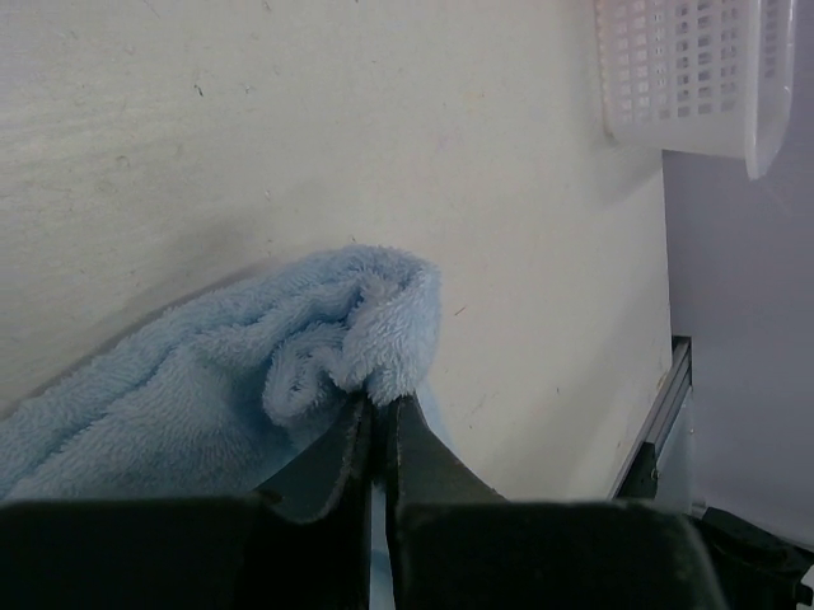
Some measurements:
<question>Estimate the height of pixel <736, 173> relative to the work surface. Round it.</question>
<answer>0.06m.</answer>
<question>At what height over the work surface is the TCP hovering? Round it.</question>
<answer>0.05m.</answer>
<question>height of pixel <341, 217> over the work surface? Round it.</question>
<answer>0.00m.</answer>
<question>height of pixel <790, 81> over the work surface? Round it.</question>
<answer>0.11m.</answer>
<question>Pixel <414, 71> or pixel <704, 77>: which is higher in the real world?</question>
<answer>Pixel <704, 77>.</answer>
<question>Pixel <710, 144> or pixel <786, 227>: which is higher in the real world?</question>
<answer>Pixel <786, 227>.</answer>
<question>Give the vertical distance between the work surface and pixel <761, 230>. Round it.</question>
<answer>0.08m.</answer>
